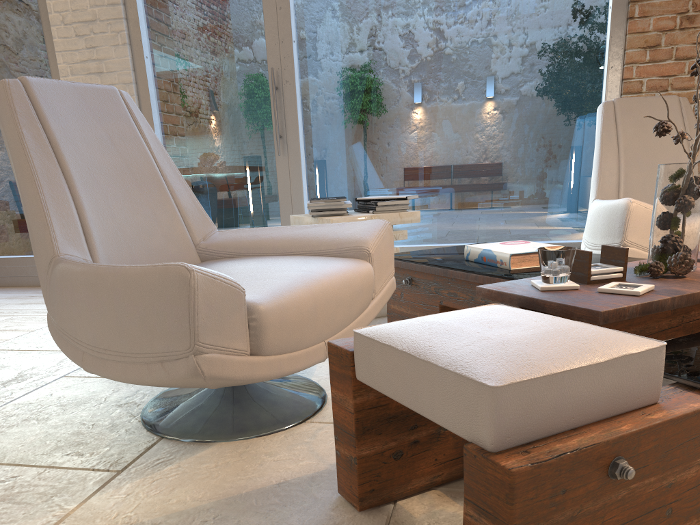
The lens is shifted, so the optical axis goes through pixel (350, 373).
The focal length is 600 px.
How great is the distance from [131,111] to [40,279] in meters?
0.69

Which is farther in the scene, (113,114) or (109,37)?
(109,37)

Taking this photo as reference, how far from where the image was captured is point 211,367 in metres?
1.27

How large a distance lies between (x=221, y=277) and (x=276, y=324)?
0.20 meters

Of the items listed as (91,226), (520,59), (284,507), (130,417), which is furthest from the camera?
(520,59)

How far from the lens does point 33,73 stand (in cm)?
412

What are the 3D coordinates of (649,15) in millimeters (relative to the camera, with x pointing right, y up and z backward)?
(1604, 1916, -3188)

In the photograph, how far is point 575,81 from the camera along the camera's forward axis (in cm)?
344

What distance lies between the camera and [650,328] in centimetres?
153

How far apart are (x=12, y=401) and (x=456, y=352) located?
69.0 inches

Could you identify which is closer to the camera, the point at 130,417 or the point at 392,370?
the point at 392,370

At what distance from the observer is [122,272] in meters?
1.28

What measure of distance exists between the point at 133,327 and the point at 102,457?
474 millimetres

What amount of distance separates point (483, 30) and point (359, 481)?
3236mm

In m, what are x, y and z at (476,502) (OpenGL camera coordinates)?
(0.18, -0.18, -0.85)

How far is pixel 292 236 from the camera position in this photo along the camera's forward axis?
203 centimetres

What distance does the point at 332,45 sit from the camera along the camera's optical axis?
144 inches

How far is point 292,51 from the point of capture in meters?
3.66

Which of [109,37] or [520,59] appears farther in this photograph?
[109,37]

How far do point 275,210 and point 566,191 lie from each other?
1877 millimetres

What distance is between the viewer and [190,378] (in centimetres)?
126

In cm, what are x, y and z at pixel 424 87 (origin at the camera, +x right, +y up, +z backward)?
(45, 174, -362)

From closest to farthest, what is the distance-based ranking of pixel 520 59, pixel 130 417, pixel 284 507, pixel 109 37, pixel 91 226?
pixel 284 507 < pixel 91 226 < pixel 130 417 < pixel 520 59 < pixel 109 37
